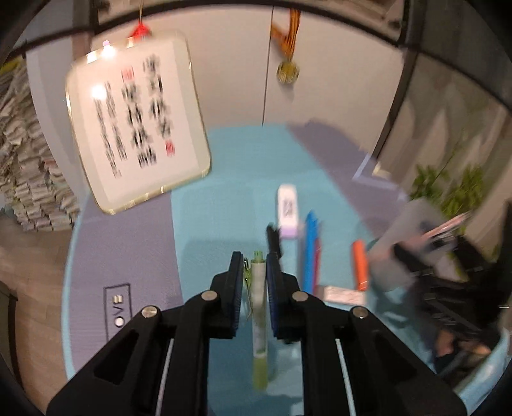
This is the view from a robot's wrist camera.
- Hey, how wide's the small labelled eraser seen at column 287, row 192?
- My estimate is 2.6 cm.
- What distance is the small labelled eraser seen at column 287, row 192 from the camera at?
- Around 26.0 cm.
